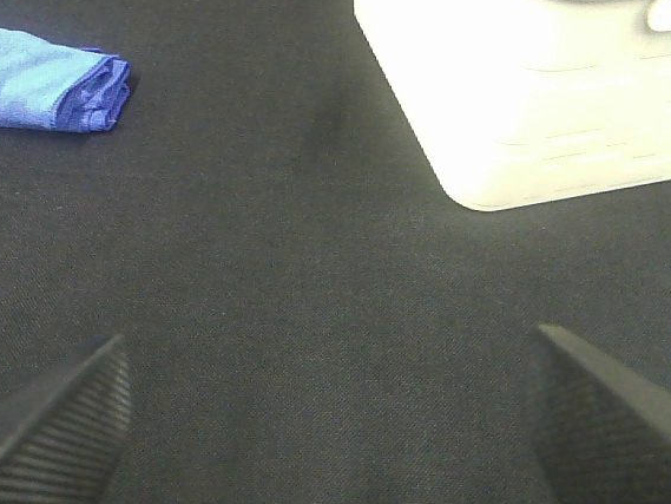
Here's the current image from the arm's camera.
- Find how much deeper the point at (171, 123) is than the bin located at (534, 89) in this image. Report lengths in cm. Roughly is fine. Leave out the unit.
= 14
- How far does the camera sit from the towel located at (33, 76) (cm)? Roughly is fine. Leave out the unit.
= 46
- When you look at this photo, can you tell me which of the two, the point at (583, 214) or the point at (97, 370), is positioned farther away from the camera that took it?
= point at (583, 214)
- Which object lies further away from the lens, the point at (418, 141) or the point at (135, 408)?
= point at (418, 141)
- So how far away from us is the point at (208, 303) in this picture (cm)? Roughly is fine. Leave out the unit.
= 39
